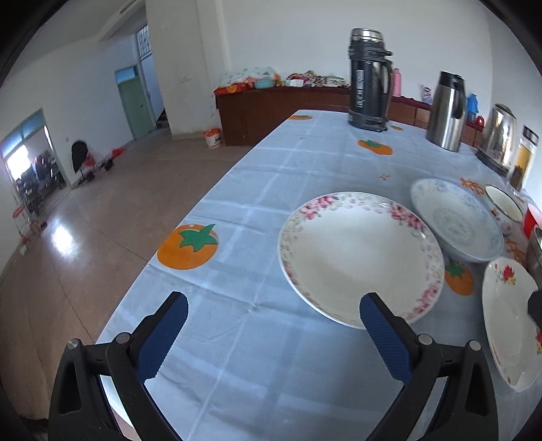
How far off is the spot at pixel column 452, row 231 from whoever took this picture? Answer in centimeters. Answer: Estimated at 21.5 centimeters.
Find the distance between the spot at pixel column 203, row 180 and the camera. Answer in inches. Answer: About 82.2 inches from the camera.
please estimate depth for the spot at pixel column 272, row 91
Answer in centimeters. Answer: Roughly 200.8 centimeters.
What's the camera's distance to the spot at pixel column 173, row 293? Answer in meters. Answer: Its depth is about 0.097 meters.
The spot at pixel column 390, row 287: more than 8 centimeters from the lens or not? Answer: yep
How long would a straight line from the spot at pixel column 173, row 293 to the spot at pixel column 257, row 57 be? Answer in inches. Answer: Around 121.9 inches.
